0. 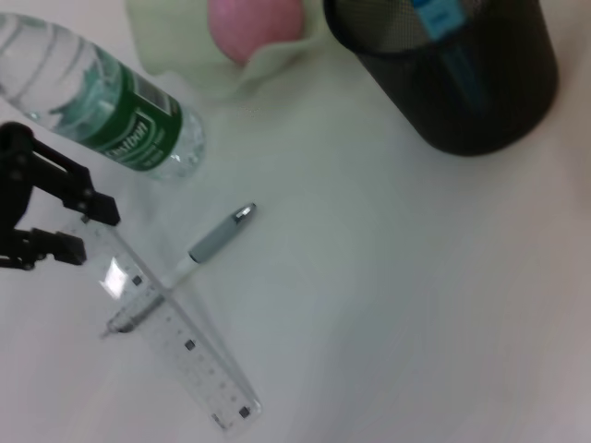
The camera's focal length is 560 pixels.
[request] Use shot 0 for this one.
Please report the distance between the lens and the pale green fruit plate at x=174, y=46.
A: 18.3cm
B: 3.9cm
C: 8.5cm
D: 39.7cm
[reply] D
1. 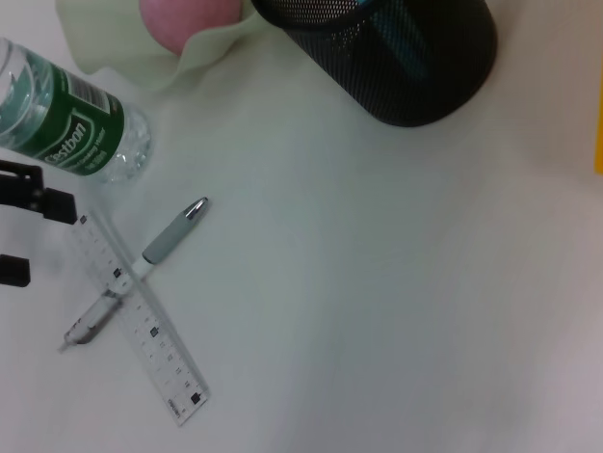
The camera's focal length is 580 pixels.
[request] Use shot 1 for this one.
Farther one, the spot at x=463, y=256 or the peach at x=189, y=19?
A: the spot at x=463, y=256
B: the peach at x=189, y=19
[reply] B
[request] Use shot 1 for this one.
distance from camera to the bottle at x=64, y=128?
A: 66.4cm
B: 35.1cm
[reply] B
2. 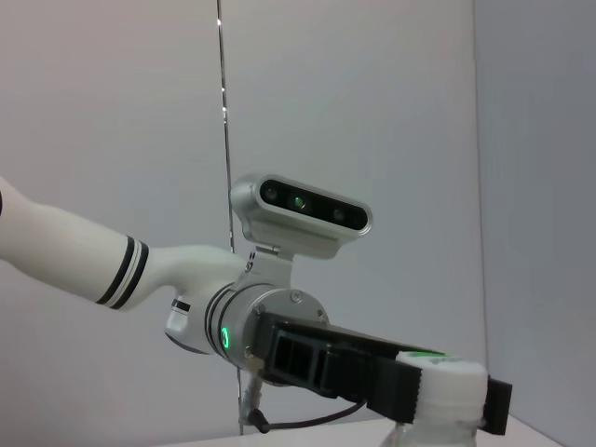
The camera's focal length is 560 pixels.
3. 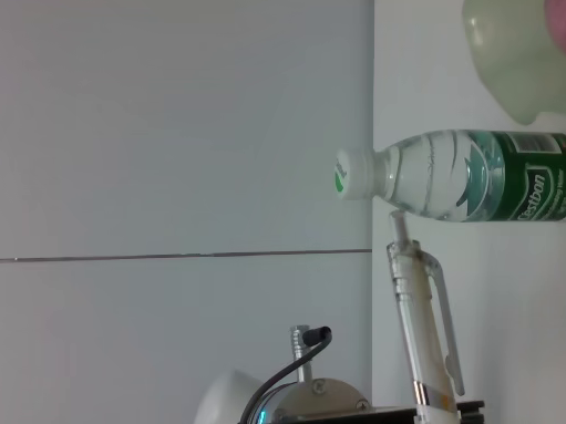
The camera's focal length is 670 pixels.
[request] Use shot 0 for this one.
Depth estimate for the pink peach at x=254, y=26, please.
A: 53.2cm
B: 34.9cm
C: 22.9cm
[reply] B
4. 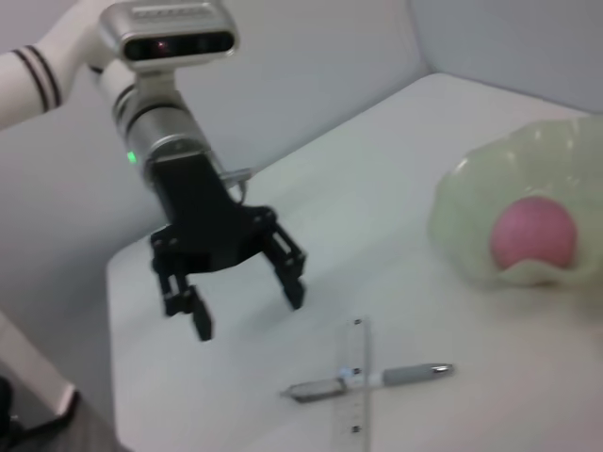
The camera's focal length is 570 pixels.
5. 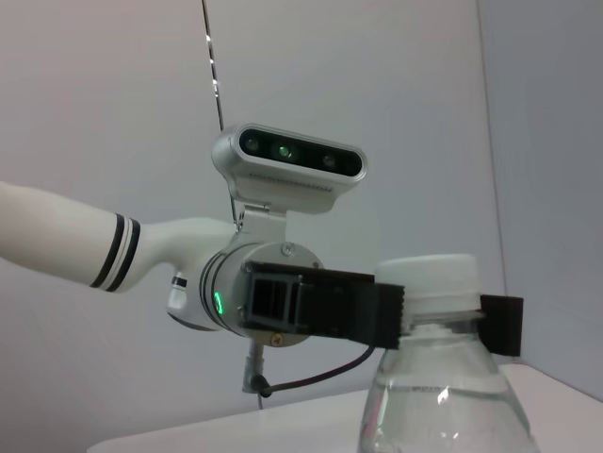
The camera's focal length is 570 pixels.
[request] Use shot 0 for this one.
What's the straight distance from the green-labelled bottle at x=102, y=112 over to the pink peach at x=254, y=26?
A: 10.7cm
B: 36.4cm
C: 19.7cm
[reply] A
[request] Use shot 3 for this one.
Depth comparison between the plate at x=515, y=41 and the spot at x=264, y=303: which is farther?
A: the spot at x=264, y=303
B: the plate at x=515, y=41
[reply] A
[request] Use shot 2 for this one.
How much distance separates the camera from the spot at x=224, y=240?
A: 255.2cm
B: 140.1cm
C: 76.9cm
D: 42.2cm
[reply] C
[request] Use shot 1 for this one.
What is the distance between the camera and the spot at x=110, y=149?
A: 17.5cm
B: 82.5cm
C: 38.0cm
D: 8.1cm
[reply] C
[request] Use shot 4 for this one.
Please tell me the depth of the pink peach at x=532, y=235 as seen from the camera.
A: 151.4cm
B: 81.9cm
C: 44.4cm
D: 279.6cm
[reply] C
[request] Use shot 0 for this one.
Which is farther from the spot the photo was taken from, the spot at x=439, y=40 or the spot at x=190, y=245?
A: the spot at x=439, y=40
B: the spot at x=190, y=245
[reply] B
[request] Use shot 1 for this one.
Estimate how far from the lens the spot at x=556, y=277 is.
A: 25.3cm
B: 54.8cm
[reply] A
